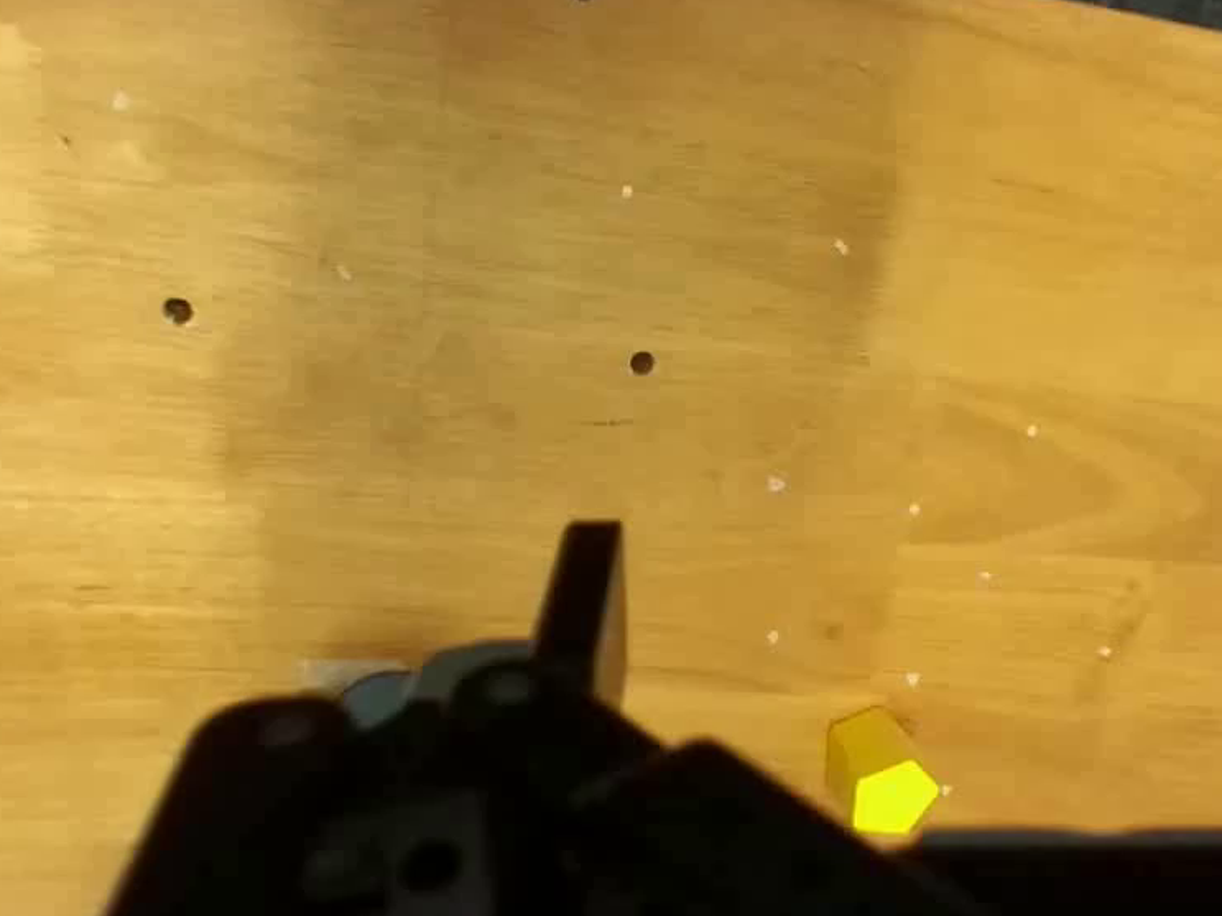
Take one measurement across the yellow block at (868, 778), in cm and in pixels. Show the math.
Real span ≈ 4.1 cm
Endpoints: (836, 797), (913, 753)
Span in pixels = √((913 - 836)² + (797 - 753)²) = 89 px
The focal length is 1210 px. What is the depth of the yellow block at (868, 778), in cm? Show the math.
Distance = focal length · real span / span in pixels = 1210 · 4.1 / 89 = 55.7 cm
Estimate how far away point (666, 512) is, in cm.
48.6
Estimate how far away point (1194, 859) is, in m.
0.094
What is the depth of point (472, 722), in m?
0.109
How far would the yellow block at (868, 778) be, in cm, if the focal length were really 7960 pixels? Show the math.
Distance = focal length · real span / span in pixels = 7960 · 4.1 / 89 = 366.7 cm
